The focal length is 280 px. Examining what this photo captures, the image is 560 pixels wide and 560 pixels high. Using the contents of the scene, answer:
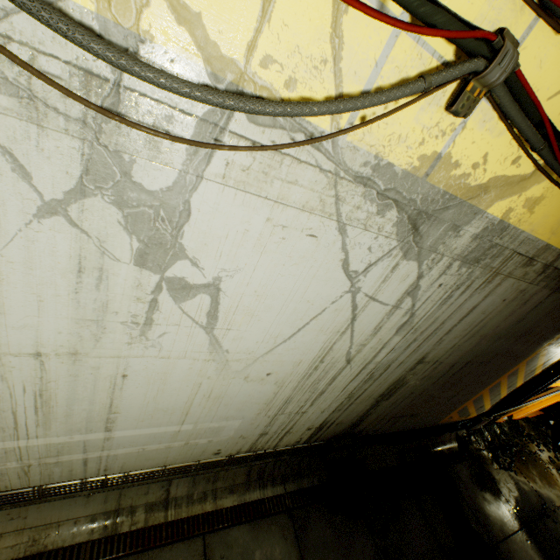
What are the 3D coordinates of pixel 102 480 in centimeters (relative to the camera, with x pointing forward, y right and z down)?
(349, -221, 250)

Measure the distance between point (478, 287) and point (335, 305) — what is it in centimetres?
182

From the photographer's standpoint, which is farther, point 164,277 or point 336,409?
point 336,409

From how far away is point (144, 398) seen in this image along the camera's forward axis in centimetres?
270

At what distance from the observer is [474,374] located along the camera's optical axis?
17.0ft

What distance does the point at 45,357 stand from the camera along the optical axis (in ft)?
6.67

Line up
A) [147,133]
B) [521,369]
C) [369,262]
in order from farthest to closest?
[521,369], [369,262], [147,133]

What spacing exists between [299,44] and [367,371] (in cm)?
354

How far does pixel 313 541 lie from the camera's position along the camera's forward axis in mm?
4652

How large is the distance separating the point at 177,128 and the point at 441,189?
1.87 m

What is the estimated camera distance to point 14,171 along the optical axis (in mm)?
1295

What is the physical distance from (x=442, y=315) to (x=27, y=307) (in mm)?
3881

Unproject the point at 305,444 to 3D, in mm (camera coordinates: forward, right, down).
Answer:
(4887, 450, 2879)

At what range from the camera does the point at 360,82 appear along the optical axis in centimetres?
148

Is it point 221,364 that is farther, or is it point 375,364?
point 375,364

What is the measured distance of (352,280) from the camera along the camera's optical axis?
8.11 ft

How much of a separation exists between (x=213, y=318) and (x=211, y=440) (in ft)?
7.73

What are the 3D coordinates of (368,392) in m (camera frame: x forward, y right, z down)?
(4.23, 1.34, 1.70)

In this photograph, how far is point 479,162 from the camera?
80.5 inches

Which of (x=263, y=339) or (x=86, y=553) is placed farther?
(x=86, y=553)

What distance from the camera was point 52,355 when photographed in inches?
80.5

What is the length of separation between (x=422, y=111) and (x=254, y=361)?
2442 millimetres

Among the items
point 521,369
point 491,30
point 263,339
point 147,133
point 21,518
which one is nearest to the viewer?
point 147,133
